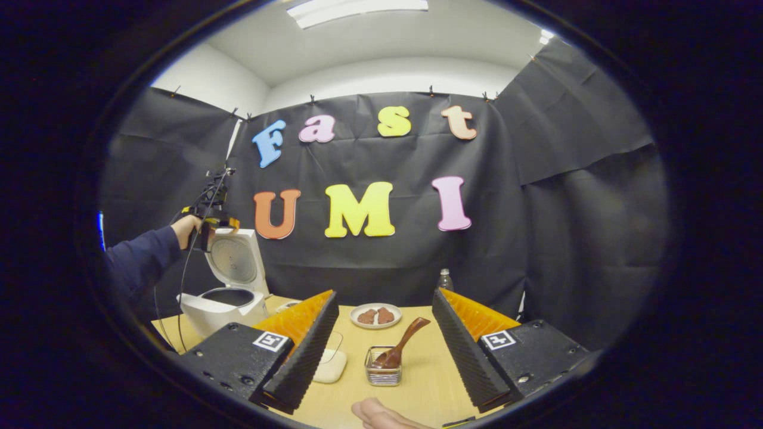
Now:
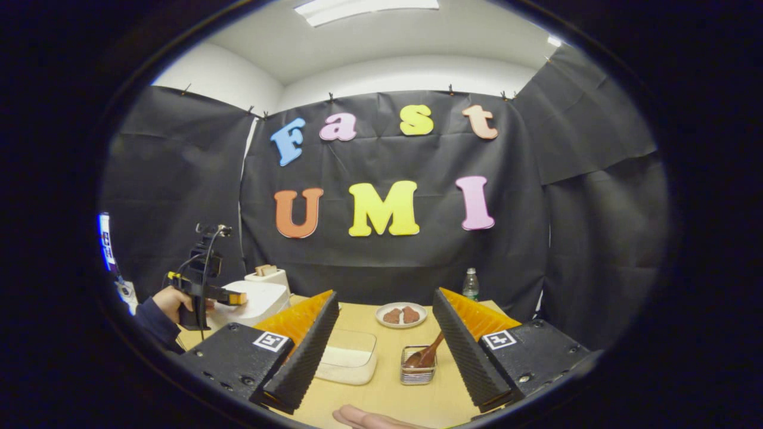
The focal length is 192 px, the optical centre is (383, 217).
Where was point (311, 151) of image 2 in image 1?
[290, 152]
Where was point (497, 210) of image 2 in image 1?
[474, 211]
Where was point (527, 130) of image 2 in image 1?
[508, 131]
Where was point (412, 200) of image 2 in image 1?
[388, 201]
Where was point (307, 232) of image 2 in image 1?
[285, 233]
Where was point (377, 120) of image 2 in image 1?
[355, 122]
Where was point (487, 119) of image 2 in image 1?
[466, 120]
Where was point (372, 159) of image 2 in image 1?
[349, 161]
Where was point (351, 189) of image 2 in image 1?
[328, 191]
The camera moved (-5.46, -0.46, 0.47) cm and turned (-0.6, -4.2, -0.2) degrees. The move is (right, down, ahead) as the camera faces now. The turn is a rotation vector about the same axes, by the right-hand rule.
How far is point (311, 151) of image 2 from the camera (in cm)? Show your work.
Match in image 1: (290, 152)
Lens distortion: too large to triangulate
Depth by eye: about 106.8 cm
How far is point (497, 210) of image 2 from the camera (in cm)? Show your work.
Match in image 1: (474, 211)
Lens distortion: too large to triangulate
Depth by eye: about 86.5 cm
